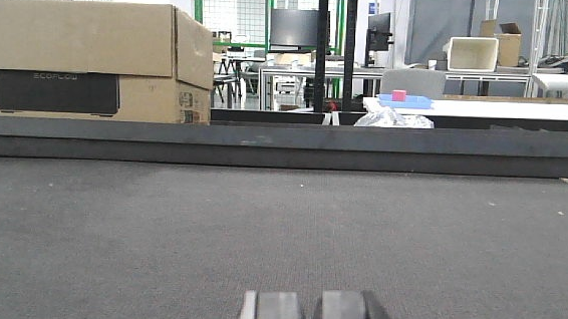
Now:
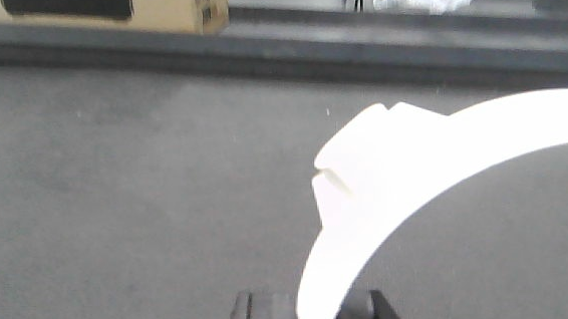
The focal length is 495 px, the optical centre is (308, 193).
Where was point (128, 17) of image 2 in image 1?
[115, 113]
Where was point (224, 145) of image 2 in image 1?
[197, 205]
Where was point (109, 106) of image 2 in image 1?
[83, 180]
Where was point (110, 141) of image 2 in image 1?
[80, 202]
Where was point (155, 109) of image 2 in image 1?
[129, 182]
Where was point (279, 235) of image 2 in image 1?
[250, 263]
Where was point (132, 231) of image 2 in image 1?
[91, 260]
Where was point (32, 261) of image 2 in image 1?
out of view
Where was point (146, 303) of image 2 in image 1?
[95, 312]
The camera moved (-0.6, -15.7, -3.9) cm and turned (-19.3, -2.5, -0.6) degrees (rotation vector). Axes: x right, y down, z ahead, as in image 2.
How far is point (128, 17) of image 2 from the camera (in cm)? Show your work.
Match in image 1: (115, 113)
Lens distortion: small
Corrected for the turn = (115, 113) rotated by (19.3, 2.5, 0.6) degrees = (120, -75)
Disparity in y = -75 − 17 = -92 px
Pixels from centre = -75 − 193 = -268 px
Depth = (focal length × move down − pixels from centre × move ahead) ÷ disparity = (495 × (-15.7) − (-268) × (-3.9)) ÷ (-92) = (-7771.5 − 1045.2) ÷ (-92) = -8816.7 ÷ (-92) = 95.8 cm
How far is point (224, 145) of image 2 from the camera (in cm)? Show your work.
Match in image 1: (197, 205)
Lens distortion: small
Corrected for the turn = (197, 205) rotated by (19.3, 2.5, 0.6) degrees = (215, 33)
Disparity in y = 33 − 145 = -112 px
Pixels from centre = 33 − 193 = -160 px
Depth = (focal length × move down − pixels from centre × move ahead) ÷ disparity = (495 × (-15.7) − (-160) × (-3.9)) ÷ (-112) = (-7771.5 − 624) ÷ (-112) = -8395.5 ÷ (-112) = 75.0 cm
